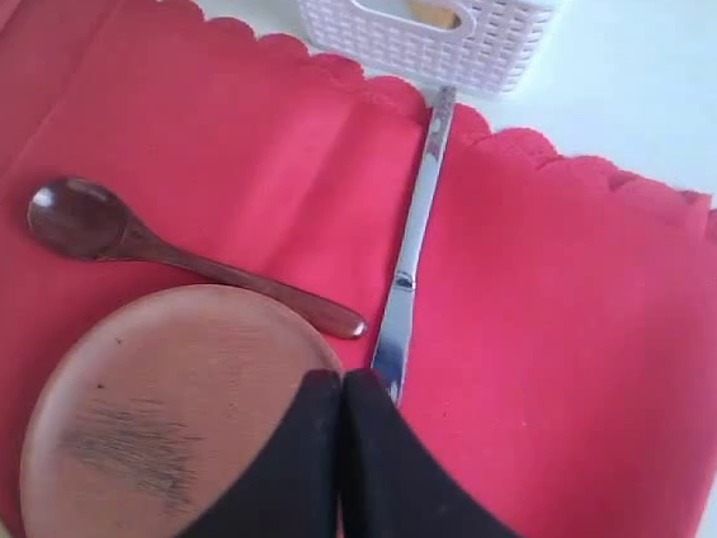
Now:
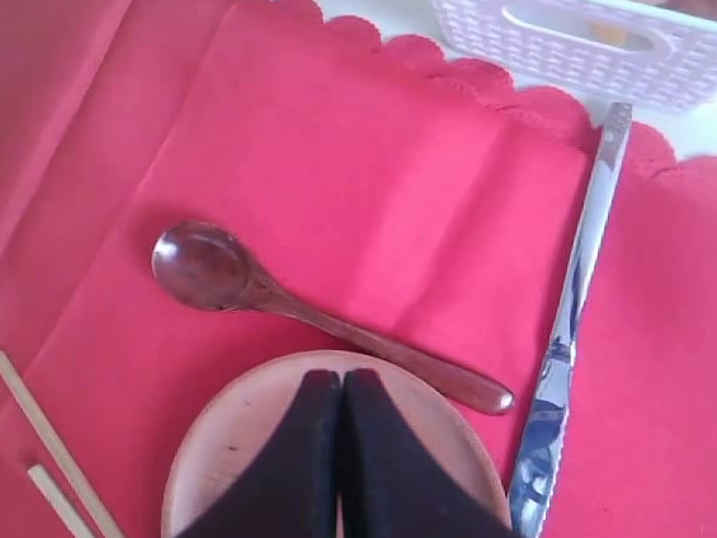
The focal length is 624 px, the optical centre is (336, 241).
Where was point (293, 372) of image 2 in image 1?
[167, 309]
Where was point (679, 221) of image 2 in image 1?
[493, 177]
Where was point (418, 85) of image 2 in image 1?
[285, 72]
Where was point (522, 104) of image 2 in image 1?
[370, 88]
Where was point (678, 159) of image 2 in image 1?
[492, 131]
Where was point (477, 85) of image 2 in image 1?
[335, 73]
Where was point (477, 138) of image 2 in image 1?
[335, 114]
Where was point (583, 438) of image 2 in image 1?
[422, 354]
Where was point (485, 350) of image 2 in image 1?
[341, 286]
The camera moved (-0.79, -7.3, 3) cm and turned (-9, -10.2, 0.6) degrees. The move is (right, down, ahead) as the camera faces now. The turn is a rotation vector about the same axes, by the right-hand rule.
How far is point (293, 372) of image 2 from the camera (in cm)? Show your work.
Same point in image 1: (167, 309)
Lens distortion: small
With the camera's turn undone = (167, 309) rotated by (9, 10.2, -0.6) degrees = (283, 211)
Disparity in y = 211 - 372 = -161 px
Pixels from centre = 211 - 241 = -30 px
Depth = (focal length * move down - pixels from centre * move ahead) / disparity = (624 * (-7.3) - (-30) * 3) / (-161) = (-4555.2 - (-90)) / (-161) = -4465.2 / (-161) = 27.7 cm
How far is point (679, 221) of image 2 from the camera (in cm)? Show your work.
Same point in image 1: (493, 177)
Lens distortion: small
With the camera's turn undone = (493, 177) rotated by (9, 10.2, -0.6) degrees = (624, 65)
Disparity in y = 65 - 221 = -156 px
Pixels from centre = 65 - 241 = -176 px
Depth = (focal length * move down - pixels from centre * move ahead) / disparity = (624 * (-7.3) - (-176) * 3) / (-156) = (-4555.2 - (-528)) / (-156) = -4027.2 / (-156) = 25.8 cm
